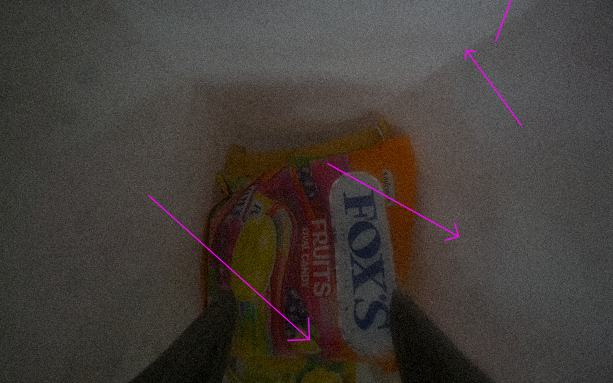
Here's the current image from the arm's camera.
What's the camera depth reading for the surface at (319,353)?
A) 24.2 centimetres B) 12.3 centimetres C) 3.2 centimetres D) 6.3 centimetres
B)
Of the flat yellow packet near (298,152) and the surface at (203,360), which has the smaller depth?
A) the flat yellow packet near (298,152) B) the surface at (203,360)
B)
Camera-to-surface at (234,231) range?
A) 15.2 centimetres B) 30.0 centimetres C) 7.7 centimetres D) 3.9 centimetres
A)
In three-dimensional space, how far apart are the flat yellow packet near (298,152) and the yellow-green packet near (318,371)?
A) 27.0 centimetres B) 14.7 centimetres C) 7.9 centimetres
B)
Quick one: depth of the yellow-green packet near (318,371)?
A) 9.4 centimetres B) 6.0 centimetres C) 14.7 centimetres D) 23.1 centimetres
C)
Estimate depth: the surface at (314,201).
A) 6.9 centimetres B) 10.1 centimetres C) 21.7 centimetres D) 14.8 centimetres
D)
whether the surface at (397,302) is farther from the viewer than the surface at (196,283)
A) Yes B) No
B)
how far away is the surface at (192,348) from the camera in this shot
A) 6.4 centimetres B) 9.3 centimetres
A)
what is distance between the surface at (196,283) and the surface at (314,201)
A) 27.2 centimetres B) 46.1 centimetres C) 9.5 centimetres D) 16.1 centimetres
C)
